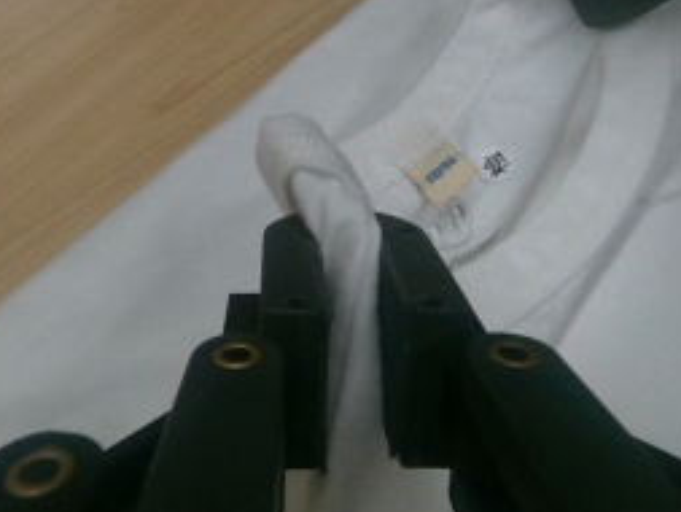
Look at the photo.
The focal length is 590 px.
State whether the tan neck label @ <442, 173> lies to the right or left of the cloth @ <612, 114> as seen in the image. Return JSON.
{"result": "left"}
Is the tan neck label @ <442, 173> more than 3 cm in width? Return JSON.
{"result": false}
